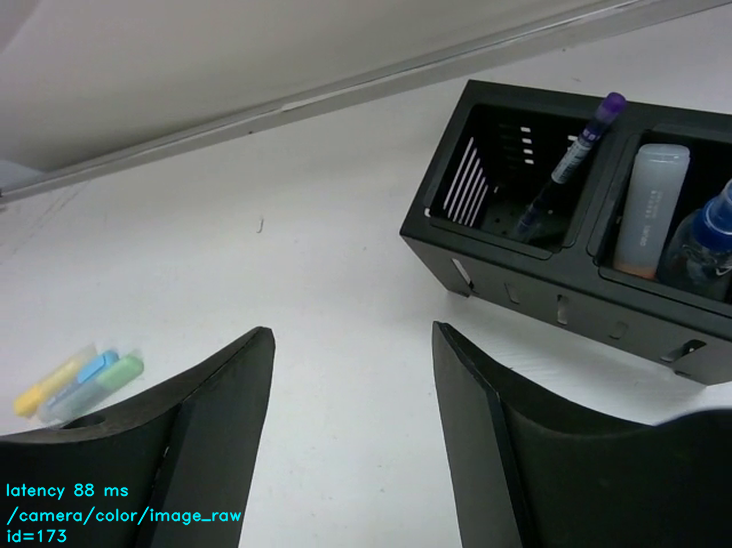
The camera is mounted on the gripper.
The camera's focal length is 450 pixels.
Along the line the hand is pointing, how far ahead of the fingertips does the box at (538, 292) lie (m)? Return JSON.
{"answer_m": 0.072}
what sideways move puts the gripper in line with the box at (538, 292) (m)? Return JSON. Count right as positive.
{"right_m": 0.099}
